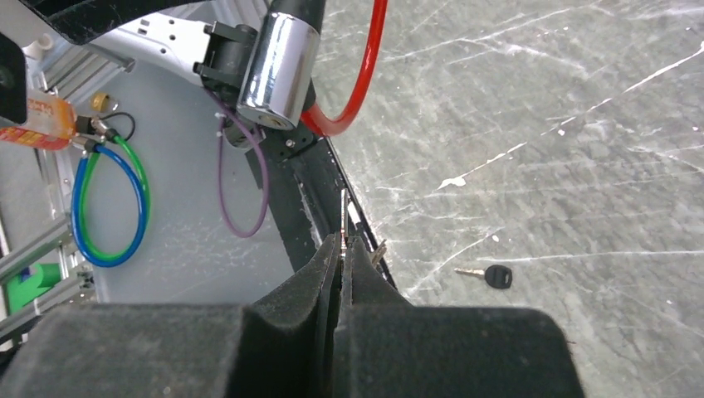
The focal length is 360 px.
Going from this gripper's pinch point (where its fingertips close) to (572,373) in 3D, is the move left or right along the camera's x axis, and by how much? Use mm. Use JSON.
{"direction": "right", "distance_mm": 24}

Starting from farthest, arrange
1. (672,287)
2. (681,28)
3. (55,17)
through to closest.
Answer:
(681,28), (672,287), (55,17)

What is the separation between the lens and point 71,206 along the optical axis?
2.160 ft

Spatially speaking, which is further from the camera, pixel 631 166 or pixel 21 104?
pixel 631 166

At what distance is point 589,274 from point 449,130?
0.226m

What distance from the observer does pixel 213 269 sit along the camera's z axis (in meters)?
0.550

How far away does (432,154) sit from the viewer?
0.460 metres

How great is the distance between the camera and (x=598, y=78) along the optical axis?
1.329ft

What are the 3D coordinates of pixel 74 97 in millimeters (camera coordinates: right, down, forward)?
(-593, -209, 743)

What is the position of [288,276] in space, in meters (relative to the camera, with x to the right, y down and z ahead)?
(-0.098, 0.111, 0.503)

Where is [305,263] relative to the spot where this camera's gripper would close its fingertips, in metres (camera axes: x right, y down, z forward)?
(-0.068, 0.072, 0.347)

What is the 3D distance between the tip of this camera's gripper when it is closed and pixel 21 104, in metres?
0.164

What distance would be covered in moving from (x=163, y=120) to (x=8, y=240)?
0.480m

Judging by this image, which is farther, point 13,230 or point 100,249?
point 13,230

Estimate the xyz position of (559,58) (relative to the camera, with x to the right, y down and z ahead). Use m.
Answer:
(0.238, -0.165, 0.423)

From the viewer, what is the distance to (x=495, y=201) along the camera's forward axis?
16.76 inches

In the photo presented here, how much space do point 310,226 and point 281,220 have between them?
4.8 centimetres

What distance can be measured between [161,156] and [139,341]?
67.9cm

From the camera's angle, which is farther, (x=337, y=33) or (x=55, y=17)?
(x=337, y=33)

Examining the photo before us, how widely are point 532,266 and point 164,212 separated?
1.838 feet

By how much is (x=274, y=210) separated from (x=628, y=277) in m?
0.437

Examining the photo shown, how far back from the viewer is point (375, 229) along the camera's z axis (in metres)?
0.472

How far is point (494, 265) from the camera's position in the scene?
1.352 ft

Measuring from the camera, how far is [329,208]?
19.61 inches

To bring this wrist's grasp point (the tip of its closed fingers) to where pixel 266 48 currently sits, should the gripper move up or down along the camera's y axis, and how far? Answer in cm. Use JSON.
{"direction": "up", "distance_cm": 7.6}

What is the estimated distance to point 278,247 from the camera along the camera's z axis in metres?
0.515

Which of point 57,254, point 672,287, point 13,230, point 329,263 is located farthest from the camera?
point 13,230
